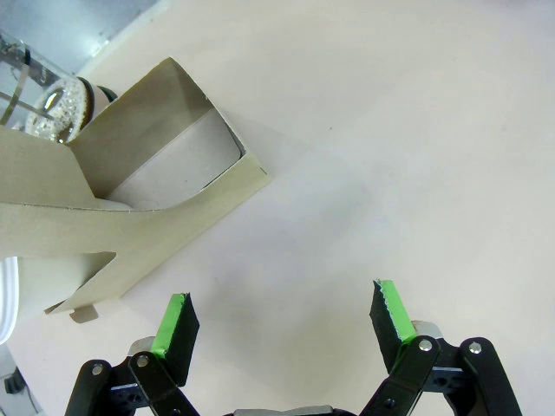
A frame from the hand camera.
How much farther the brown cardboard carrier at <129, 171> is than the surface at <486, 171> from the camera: 4.0 cm.
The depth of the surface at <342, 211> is 23.8 cm.
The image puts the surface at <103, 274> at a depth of 19.7 cm.
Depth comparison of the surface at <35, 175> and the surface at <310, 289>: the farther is the surface at <310, 289>.
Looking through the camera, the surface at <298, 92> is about 25.1 cm away.
